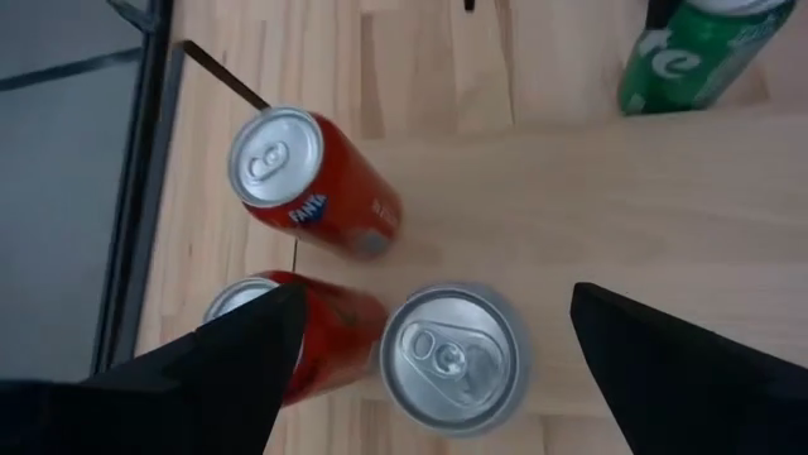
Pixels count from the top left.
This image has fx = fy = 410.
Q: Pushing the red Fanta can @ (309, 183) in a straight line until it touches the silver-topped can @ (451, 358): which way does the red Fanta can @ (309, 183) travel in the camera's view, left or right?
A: Right.
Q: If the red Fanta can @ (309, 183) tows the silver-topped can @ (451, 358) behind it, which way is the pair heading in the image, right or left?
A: Left.
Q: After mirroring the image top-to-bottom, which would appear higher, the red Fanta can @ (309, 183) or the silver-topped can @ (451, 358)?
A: The silver-topped can.
